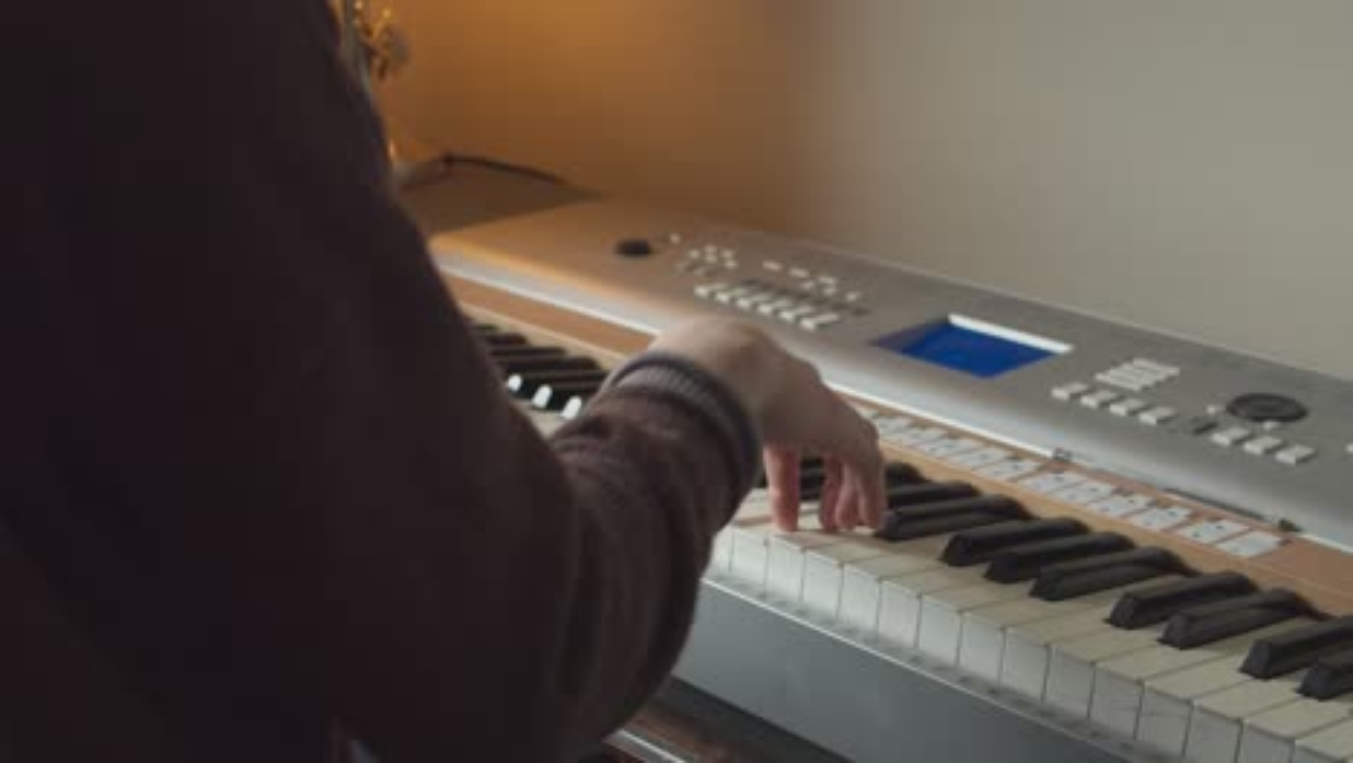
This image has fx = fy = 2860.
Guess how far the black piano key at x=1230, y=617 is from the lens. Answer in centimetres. That's 116.3 centimetres.
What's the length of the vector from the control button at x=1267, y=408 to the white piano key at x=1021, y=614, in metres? That's roughly 0.247 metres.
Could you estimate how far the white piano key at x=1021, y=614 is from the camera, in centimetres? Maybe 116.3 centimetres.
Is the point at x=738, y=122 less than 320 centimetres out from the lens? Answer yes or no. Yes
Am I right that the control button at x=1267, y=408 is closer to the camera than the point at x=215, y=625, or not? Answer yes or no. No
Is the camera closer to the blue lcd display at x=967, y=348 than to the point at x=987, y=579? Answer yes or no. No
